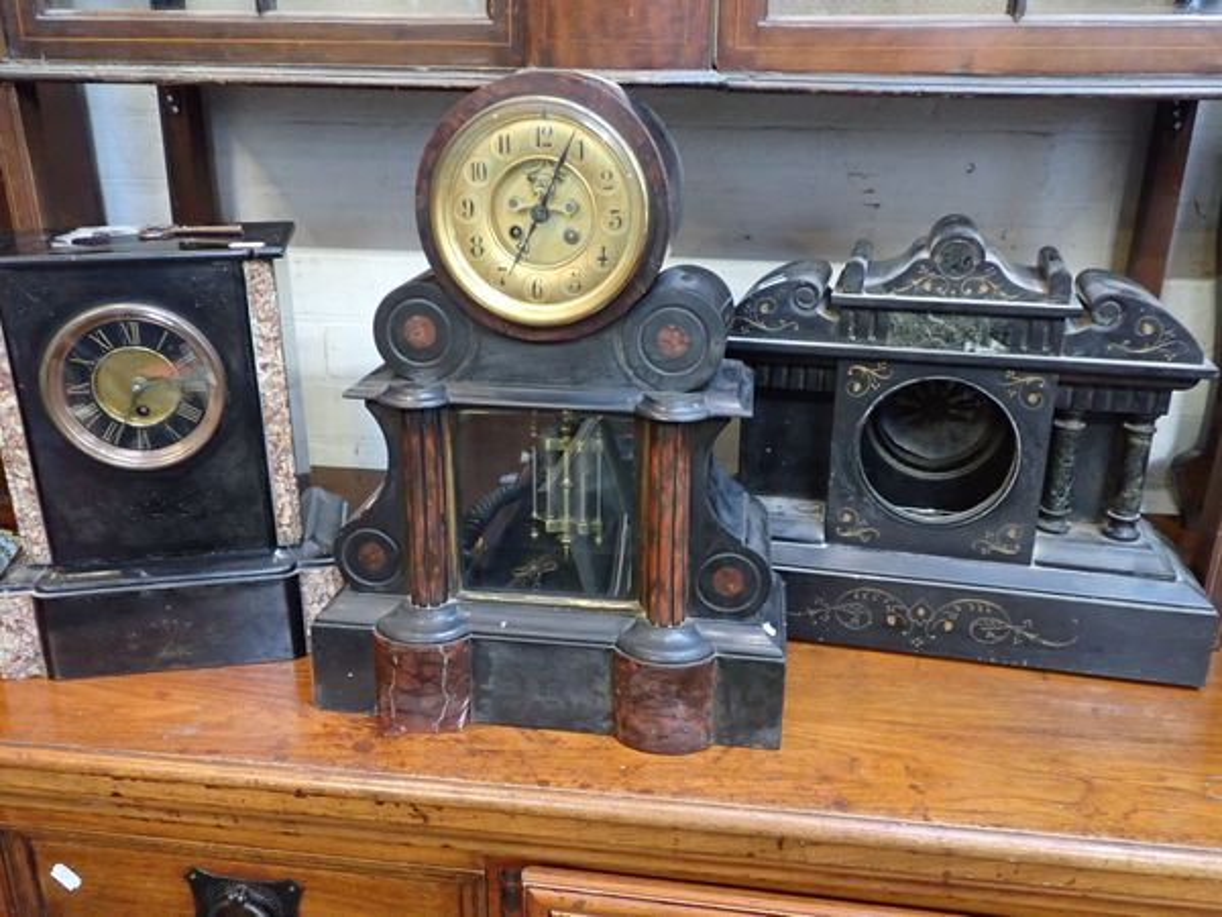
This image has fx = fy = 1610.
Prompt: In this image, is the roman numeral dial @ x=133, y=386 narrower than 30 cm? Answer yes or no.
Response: Yes.

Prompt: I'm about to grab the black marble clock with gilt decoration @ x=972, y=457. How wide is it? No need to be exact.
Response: 44 cm.

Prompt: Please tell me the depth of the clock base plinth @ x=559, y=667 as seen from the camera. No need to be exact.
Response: 113 cm.

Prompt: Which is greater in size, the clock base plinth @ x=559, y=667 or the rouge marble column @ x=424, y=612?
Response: The clock base plinth.

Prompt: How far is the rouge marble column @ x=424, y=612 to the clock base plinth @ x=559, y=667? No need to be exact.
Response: 10 cm.

